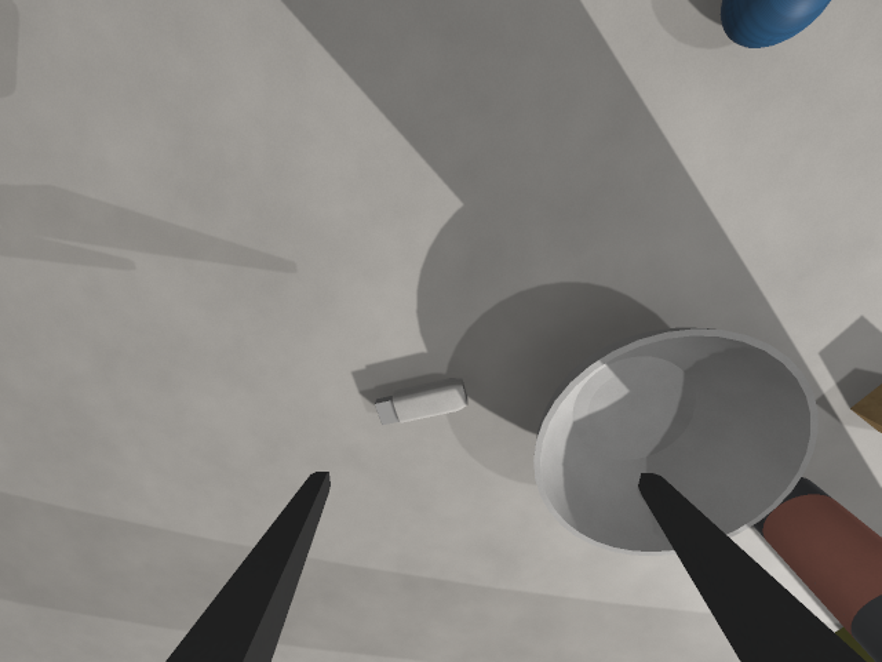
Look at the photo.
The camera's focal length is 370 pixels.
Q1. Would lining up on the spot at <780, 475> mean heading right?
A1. yes

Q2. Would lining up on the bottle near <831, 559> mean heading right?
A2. yes

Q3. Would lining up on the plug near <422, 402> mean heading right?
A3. no

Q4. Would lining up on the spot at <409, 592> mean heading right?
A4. no

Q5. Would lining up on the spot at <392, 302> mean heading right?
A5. no

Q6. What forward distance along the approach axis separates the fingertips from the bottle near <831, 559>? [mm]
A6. 65 mm

